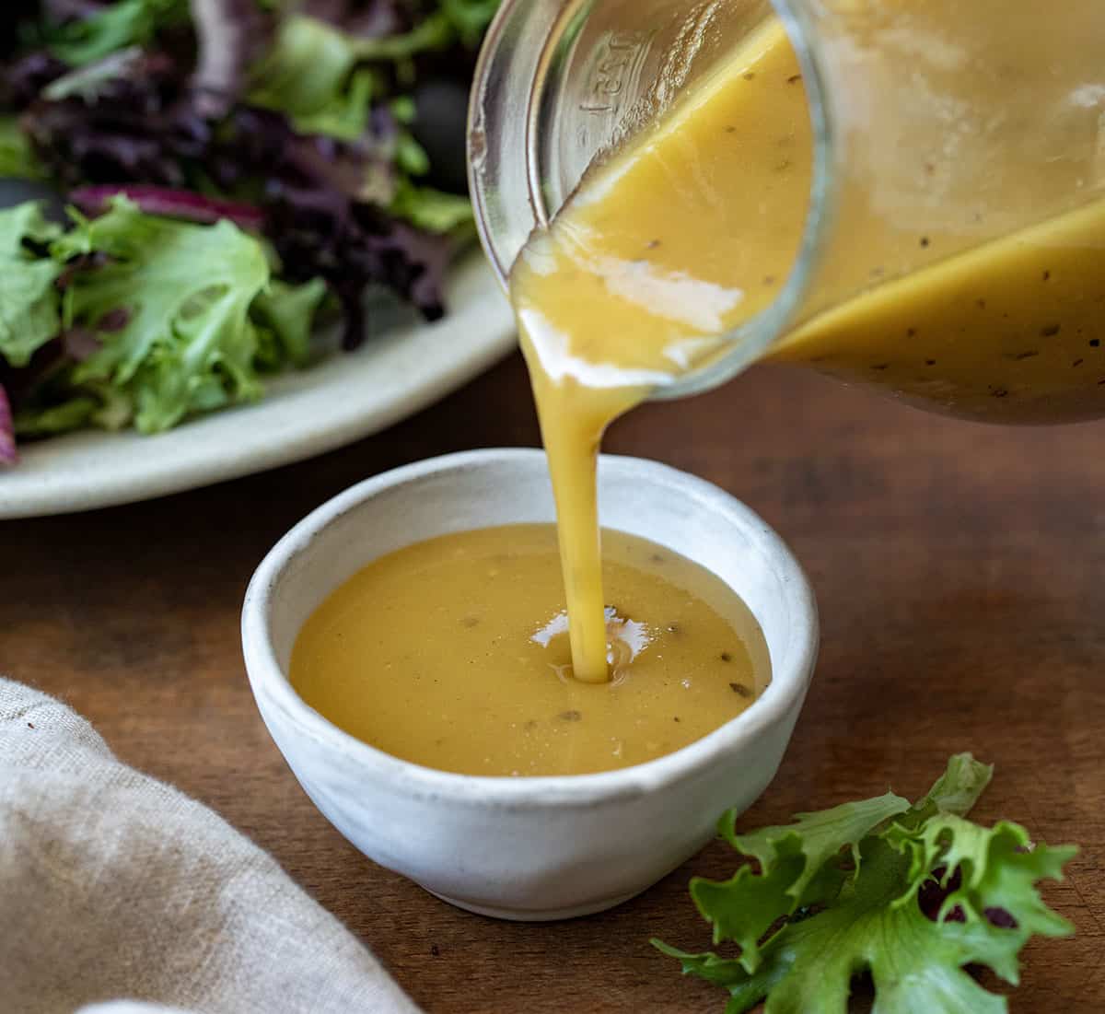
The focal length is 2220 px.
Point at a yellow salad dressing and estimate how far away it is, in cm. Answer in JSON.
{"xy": [509, 658], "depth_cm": 40.0}
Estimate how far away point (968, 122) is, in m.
0.36
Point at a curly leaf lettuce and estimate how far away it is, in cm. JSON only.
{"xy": [167, 310], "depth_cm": 51.8}
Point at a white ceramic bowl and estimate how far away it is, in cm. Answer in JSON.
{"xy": [556, 812], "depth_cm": 35.6}
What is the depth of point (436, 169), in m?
0.62
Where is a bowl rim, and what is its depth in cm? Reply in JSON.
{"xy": [532, 787], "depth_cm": 35.5}
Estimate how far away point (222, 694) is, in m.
0.45
